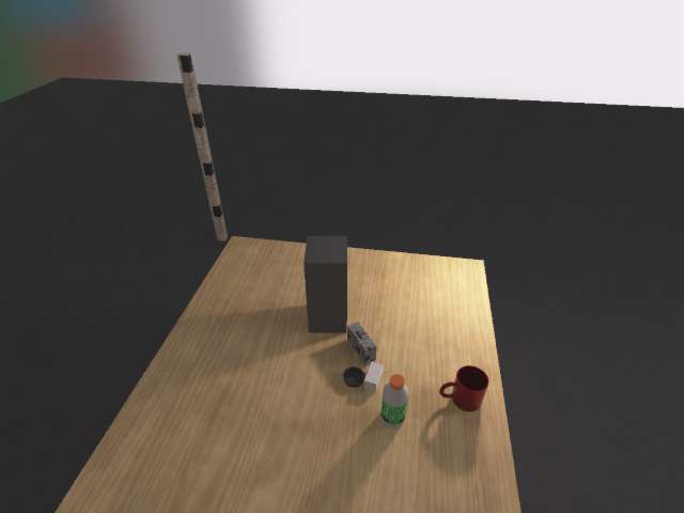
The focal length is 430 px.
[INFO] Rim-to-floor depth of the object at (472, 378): 2.9 inches
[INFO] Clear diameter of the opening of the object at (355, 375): 1.8 inches
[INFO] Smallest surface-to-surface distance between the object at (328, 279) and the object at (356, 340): 0.8 inches
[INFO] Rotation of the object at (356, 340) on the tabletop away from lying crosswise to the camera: 62°
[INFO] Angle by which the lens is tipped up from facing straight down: 52°
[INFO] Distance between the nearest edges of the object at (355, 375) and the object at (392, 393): 3.1 inches
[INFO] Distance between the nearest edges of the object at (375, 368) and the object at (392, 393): 1.8 inches
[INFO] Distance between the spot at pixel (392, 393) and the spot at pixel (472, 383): 9.4 inches
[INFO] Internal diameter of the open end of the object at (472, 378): 2.6 inches
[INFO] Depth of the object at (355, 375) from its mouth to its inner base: 0.5 inches
